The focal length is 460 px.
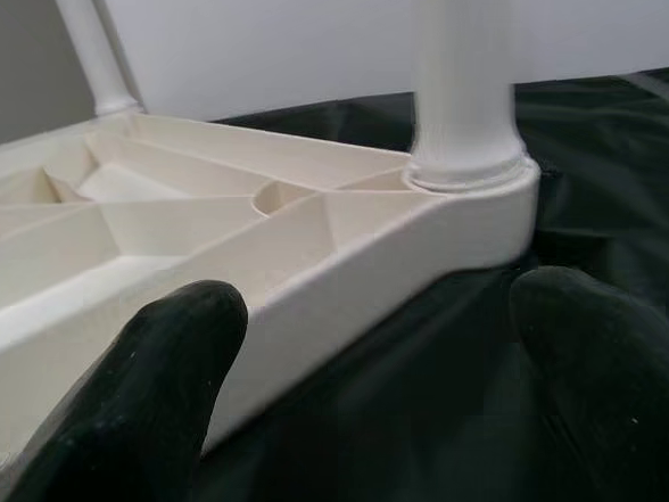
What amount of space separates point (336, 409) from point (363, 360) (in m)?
0.022

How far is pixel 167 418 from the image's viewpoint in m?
0.066

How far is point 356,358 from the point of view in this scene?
15.7 cm

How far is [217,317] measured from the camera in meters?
0.084

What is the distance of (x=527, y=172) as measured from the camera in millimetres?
195

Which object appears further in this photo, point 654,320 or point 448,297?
point 448,297

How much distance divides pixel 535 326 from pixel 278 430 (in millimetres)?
83

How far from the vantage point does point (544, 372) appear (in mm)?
87

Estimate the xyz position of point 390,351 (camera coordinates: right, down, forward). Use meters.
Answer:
(0.019, 0.034, 0.157)

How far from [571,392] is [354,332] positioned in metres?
0.096

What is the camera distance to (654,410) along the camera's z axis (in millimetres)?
61

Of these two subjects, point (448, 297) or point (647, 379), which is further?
point (448, 297)

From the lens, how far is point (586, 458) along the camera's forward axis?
72 mm

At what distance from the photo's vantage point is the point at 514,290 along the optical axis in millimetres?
98

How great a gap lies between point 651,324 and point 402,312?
11.0 centimetres

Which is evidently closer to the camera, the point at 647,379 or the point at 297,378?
the point at 647,379

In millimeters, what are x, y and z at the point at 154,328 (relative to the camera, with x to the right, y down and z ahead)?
(-29, 12, 74)

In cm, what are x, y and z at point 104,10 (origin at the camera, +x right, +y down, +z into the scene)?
(-28.2, -29.4, 55.7)

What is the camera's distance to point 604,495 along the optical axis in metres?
0.068

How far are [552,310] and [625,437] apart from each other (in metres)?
0.025

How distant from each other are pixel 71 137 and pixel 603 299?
53.8cm
